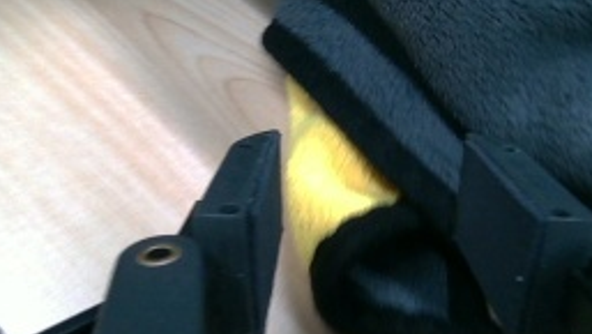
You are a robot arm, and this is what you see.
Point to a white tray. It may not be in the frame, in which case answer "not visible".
not visible
When you look at this photo, can you tell me which of the two, the yellow cloth located at 323,183 or the spot at 266,169, is positioned farther away from the camera that took it? Answer in a sentence. It may not be in the frame, in which case answer "not visible".
That would be the yellow cloth located at 323,183.
